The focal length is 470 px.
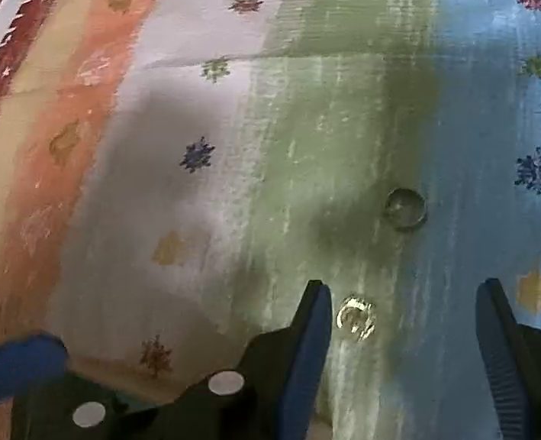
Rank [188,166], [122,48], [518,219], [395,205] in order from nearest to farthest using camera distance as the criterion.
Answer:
[518,219] → [395,205] → [188,166] → [122,48]

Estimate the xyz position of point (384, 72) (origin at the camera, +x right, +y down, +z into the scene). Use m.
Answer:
(0.060, -0.081, 0.243)

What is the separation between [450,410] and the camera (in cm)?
18.2

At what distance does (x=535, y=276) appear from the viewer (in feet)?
0.601

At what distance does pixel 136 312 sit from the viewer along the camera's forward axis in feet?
0.864

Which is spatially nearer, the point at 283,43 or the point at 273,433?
the point at 273,433

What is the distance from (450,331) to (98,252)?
0.698 ft

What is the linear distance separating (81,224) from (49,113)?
12.2 centimetres

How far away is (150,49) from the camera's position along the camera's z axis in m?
0.326

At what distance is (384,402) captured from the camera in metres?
0.197

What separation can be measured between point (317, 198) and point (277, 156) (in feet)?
0.114

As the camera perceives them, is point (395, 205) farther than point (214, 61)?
No

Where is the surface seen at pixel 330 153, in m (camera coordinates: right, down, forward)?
(0.031, -0.034, 0.242)

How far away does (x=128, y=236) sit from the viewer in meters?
0.281

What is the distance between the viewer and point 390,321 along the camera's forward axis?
0.206 meters

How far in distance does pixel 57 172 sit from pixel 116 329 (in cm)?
13.3

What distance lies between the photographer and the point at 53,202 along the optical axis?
12.56 inches

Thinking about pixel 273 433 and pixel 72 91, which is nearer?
pixel 273 433

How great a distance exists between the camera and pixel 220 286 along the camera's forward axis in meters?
0.246

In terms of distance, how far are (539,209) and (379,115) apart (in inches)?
3.77

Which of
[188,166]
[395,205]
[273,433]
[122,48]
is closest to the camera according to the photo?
[273,433]

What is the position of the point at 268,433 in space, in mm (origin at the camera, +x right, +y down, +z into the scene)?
(-2, 36, 75)

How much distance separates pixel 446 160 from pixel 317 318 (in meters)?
0.138
